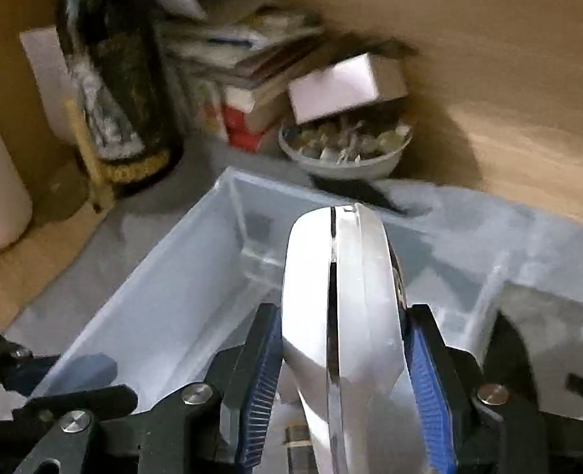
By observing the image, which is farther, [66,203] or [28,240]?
[66,203]

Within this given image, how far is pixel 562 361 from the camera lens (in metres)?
0.197

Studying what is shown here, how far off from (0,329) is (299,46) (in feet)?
1.126

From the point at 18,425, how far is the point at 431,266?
21.1 centimetres

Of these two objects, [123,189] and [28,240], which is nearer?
[123,189]

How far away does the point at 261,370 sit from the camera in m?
0.092

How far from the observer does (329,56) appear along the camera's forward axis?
0.278 m

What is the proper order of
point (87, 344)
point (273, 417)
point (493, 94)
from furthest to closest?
point (493, 94) → point (273, 417) → point (87, 344)

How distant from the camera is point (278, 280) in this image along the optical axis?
269 millimetres

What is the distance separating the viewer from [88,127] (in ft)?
0.916

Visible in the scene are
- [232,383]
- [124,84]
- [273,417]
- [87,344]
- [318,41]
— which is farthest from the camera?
[318,41]

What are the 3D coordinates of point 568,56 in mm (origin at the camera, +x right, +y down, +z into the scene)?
(199, -132, 228)

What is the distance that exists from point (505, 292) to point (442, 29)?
206mm

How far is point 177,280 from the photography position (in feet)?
0.718

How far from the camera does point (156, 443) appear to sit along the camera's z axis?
0.066 metres

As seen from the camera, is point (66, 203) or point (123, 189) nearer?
point (123, 189)

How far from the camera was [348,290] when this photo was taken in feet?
0.362

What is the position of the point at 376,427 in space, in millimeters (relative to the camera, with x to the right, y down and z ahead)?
(42, 100, 194)

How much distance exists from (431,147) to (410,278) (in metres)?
0.177

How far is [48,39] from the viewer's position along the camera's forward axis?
1.037 ft

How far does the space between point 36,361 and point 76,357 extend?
0.073ft

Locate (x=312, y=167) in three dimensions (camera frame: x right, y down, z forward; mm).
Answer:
(15, -51, 300)

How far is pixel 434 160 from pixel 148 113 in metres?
0.249
